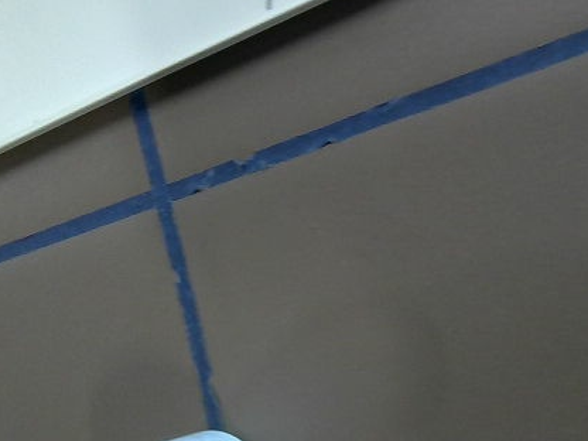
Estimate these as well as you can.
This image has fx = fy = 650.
**Question:** If I drew a straight line from the spot at (450,269) to the spot at (153,204), how long would it be in inches? Tell me briefly.
**Answer:** Taking depth into account, the spot at (450,269) and the spot at (153,204) are 6.4 in apart.

**Question:** Straight-line distance, the spot at (77,123) to the spot at (248,308) in inches? Tell me briefly.
**Answer:** Going straight from the spot at (77,123) to the spot at (248,308) covers 5.8 in.

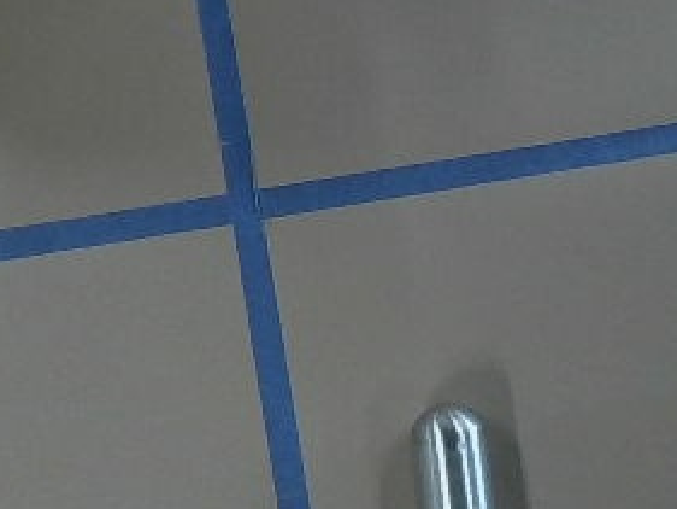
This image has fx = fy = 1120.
**Question:** If I drew a straight line from the spot at (34,454) to the spot at (258,44), how long would it be in inches? Tell me briefly.
**Answer:** Taking depth into account, the spot at (34,454) and the spot at (258,44) are 5.8 in apart.

**Question:** Straight-line distance, the spot at (377,218) to the spot at (258,350) in inches? Tell me briefly.
**Answer:** Going straight from the spot at (377,218) to the spot at (258,350) covers 2.2 in.

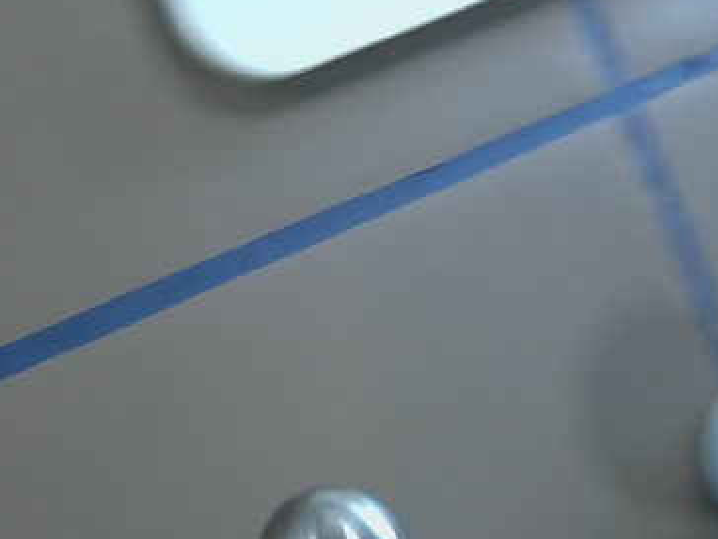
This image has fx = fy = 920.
**Question:** If I drew a straight line from the spot at (434,307) to the spot at (308,54), how long would it be in inches? Tell me briefly.
**Answer:** Taking depth into account, the spot at (434,307) and the spot at (308,54) are 3.9 in apart.

**Question:** Straight-line distance, the spot at (119,423) to the spot at (310,342) in inches? Tell me briefly.
**Answer:** Going straight from the spot at (119,423) to the spot at (310,342) covers 2.7 in.

